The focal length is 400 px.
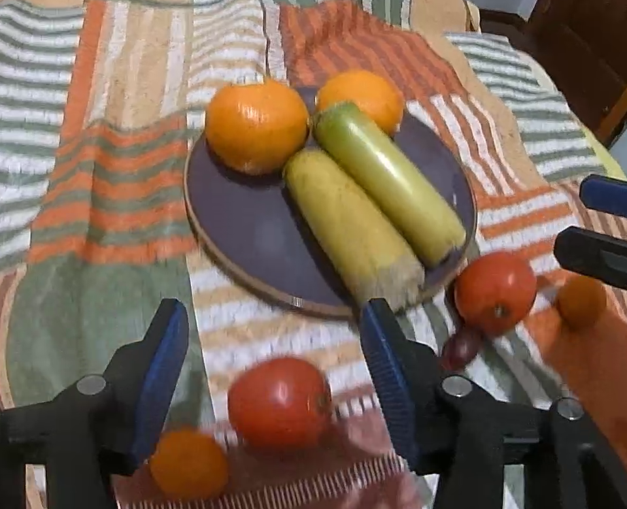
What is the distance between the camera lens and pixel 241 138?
0.736ft

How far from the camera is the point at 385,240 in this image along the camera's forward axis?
0.619 ft

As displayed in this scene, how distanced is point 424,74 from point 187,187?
251 mm

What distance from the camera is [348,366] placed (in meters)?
0.20

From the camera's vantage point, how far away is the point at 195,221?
0.714 feet

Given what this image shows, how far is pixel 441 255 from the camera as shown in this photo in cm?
21.5

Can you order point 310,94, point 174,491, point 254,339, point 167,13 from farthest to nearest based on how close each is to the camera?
point 167,13
point 310,94
point 254,339
point 174,491

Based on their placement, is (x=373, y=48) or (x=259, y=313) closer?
(x=259, y=313)

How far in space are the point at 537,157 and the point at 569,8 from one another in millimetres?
1936

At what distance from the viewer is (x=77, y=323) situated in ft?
0.60

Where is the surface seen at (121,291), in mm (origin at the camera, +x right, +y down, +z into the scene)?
(-105, 23, 204)

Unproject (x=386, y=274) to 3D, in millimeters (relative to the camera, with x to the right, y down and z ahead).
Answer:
(33, 9, 179)

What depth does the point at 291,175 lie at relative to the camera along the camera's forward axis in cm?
23.2

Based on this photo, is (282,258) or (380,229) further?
(282,258)

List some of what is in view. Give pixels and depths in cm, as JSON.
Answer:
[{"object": "small orange", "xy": [189, 464], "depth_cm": 14.6}, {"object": "dark purple plate", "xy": [250, 236], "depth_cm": 22.5}, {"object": "striped patchwork blanket", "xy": [67, 151], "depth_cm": 24.5}]

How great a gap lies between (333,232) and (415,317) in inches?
2.77

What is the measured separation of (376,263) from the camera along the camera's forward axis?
0.18m
